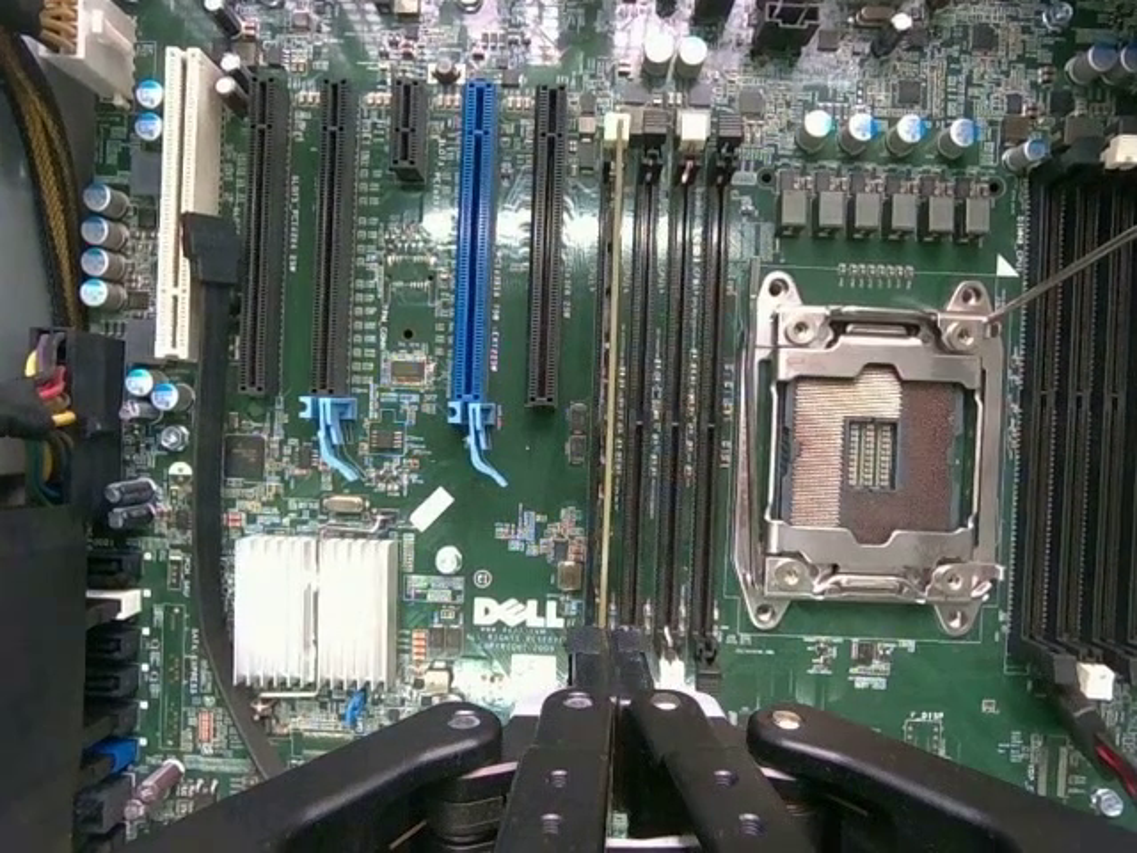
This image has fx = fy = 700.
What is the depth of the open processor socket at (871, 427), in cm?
20.0
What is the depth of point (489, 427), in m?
0.205
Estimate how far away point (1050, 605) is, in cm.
20.1
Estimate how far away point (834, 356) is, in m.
0.197
